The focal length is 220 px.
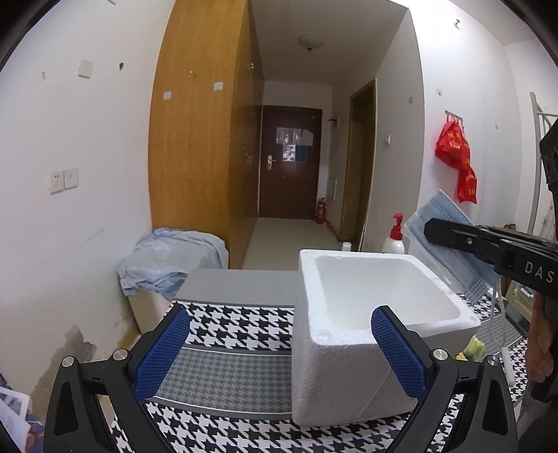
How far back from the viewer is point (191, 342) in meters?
0.305

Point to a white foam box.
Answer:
(368, 316)

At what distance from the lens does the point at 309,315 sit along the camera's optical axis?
16.1 cm

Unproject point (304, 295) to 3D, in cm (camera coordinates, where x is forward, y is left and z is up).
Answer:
(20.6, -2.5, -6.8)

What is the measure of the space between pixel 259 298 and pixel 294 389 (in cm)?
25.3

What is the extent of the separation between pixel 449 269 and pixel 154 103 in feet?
5.497

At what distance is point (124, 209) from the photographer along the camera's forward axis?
1058 millimetres

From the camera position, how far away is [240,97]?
1.450 metres

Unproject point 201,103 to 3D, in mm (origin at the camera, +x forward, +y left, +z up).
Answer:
(1192, 492, 795)

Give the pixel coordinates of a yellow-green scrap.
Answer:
(473, 350)

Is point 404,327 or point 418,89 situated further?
point 418,89

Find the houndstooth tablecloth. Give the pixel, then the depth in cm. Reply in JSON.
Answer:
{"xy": [235, 323], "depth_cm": 36.5}

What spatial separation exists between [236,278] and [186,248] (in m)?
0.840

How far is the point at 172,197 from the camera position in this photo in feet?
4.475

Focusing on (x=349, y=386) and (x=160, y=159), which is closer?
(x=349, y=386)

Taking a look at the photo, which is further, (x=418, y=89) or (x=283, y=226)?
(x=283, y=226)

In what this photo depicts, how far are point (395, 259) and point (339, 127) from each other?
10.829 ft

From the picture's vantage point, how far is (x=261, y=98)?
10.287ft

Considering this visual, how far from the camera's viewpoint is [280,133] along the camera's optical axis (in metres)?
3.618

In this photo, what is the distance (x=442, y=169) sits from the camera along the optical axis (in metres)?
1.210
